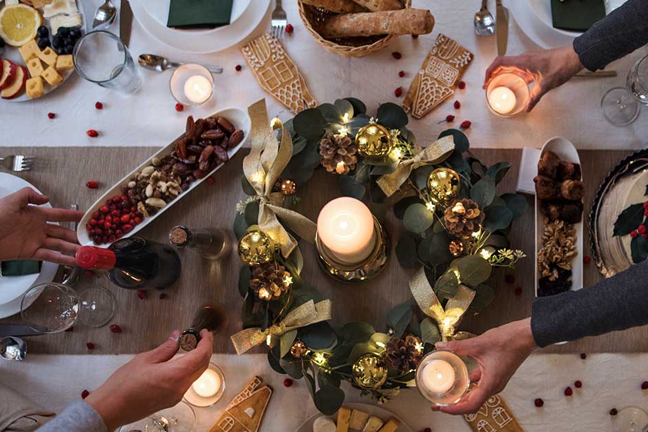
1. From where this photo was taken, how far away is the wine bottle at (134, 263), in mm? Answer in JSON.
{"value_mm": 1085}
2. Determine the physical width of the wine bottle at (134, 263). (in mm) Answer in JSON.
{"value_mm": 83}
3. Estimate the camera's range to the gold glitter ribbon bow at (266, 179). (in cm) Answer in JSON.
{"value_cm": 105.8}
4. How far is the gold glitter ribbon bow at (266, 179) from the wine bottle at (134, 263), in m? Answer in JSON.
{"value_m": 0.254}
